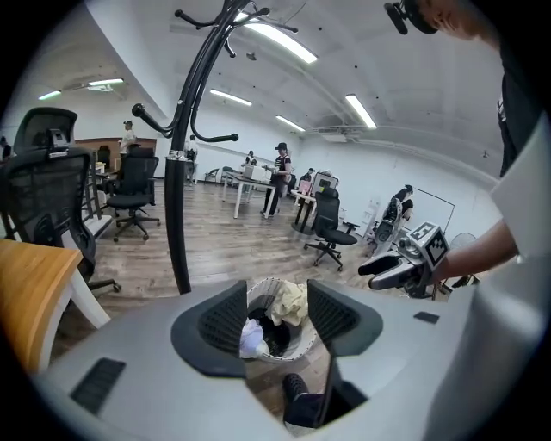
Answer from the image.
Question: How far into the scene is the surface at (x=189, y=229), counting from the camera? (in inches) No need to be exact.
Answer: 64

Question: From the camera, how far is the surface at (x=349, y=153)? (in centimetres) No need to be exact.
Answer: 384

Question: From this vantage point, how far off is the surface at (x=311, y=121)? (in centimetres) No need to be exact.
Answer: 414

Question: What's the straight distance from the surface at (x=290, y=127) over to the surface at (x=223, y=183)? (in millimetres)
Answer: 3723

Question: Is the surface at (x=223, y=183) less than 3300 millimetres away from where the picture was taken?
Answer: no

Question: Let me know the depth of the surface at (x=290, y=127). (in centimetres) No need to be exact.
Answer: 488

